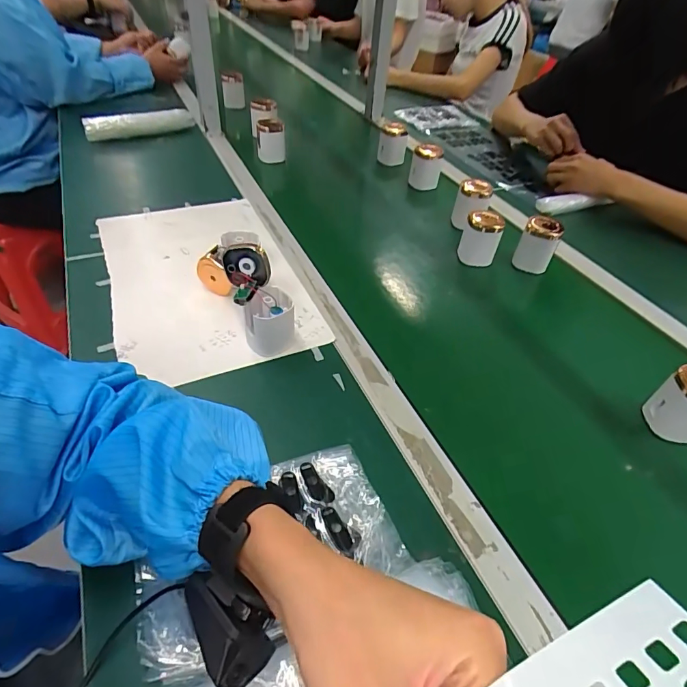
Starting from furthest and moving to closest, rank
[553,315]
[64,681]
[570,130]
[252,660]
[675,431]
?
[570,130] → [553,315] → [675,431] → [64,681] → [252,660]

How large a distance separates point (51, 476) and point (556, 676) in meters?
0.314

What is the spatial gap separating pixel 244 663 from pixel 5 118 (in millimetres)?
1369

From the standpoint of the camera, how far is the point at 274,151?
1.003 m

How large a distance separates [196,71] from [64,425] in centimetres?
135.3

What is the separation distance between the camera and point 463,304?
0.720m

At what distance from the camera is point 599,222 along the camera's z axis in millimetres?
839

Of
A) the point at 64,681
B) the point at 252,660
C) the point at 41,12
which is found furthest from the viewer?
the point at 41,12

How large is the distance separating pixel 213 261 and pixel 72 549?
0.360 meters

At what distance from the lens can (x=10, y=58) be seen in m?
1.009

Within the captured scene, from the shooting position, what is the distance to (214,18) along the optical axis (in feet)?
7.523

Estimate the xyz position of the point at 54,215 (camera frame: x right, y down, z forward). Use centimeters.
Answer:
(-79.8, -35.4, 118.9)

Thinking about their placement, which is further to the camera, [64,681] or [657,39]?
[657,39]

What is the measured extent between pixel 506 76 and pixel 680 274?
0.952 m

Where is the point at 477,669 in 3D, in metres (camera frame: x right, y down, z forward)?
(0.055, 0.134, 0.176)

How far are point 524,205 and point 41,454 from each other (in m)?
0.911

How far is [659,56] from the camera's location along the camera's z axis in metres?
0.712

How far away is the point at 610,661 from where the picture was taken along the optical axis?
17.3 centimetres

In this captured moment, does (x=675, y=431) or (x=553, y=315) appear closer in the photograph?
(x=675, y=431)

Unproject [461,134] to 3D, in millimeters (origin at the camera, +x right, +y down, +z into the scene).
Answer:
(304, -534, 1107)

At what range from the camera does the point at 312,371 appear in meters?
0.529

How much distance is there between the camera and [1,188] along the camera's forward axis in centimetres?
115.0
